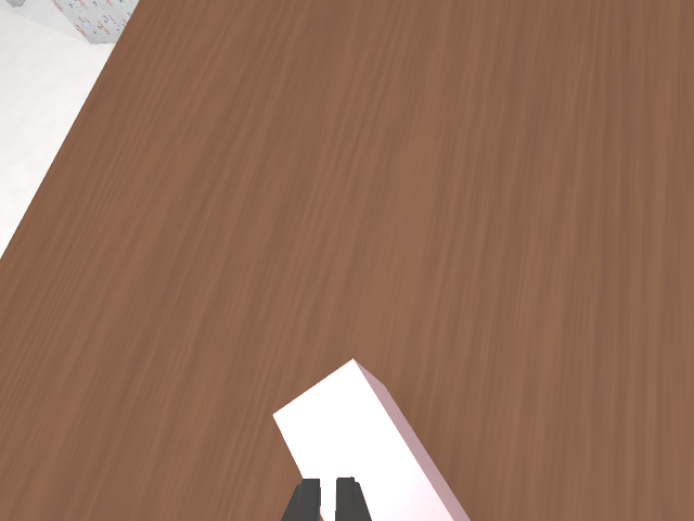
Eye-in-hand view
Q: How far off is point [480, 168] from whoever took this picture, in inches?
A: 13.5 in
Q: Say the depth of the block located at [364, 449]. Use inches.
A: 8.6 in
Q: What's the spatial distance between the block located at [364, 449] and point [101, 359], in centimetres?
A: 24.6 cm
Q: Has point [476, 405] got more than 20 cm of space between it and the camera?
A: Yes
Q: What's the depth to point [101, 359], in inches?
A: 14.5 in
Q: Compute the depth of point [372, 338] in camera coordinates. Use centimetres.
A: 31.5 cm
